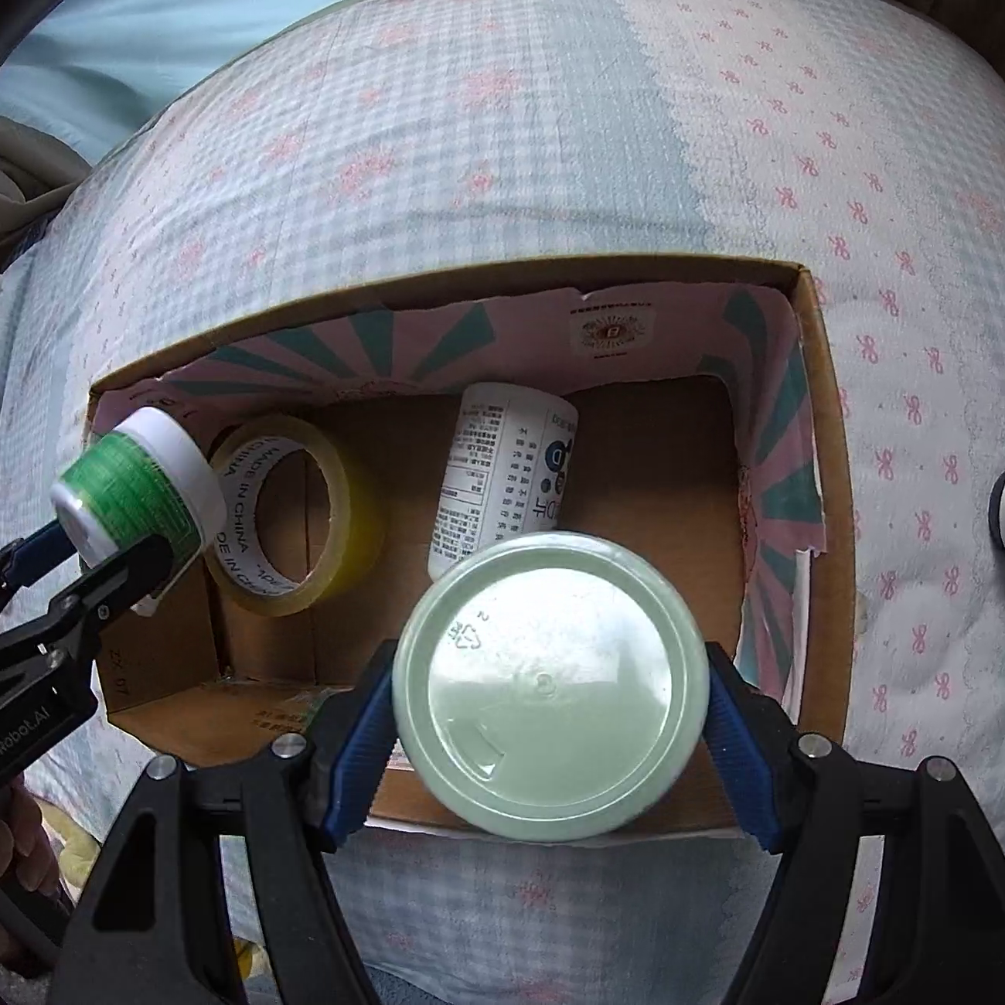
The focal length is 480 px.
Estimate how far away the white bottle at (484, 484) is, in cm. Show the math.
True size ≈ 4.5 cm
Opposite edges: (444, 476), (560, 500)
Size in pixels = √((560 - 444)² + (500 - 476)²) = 118 px
Depth = focal length · true size / size in pixels = 480 · 4.5 / 118 = 18.3 cm
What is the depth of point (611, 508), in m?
0.207
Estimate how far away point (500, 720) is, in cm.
8.5
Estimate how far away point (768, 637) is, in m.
0.155
